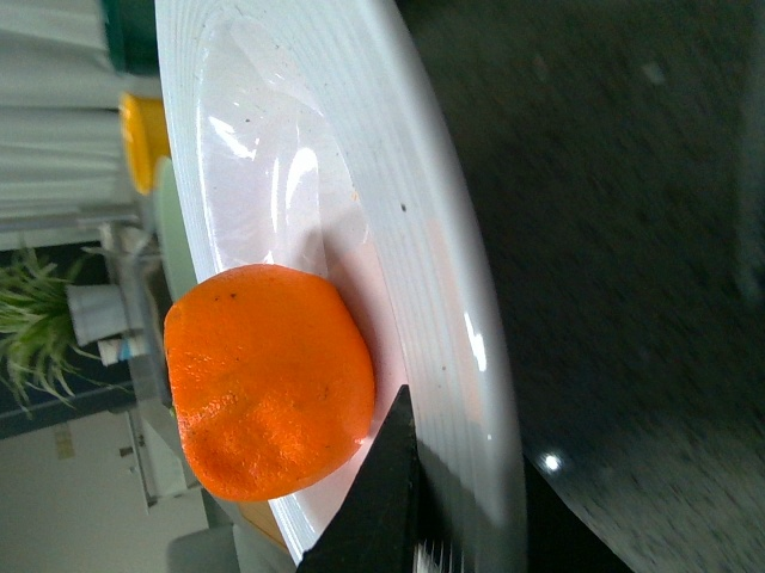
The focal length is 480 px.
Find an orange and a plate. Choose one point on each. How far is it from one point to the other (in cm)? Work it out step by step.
Orange: at (269, 364), depth ≈ 13.5 cm
Plate: at (317, 166), depth ≈ 15.4 cm
Gap across the image ≈ 6.2 cm
Depth gap = 15.4 - 13.5 = 1.9 cm
Distance = √(gap across the image² + depth gap²) = √(6.2² + 1.9²) = 6.5 cm
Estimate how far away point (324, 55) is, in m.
0.069
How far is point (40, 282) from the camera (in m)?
1.273
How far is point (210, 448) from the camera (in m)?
0.130
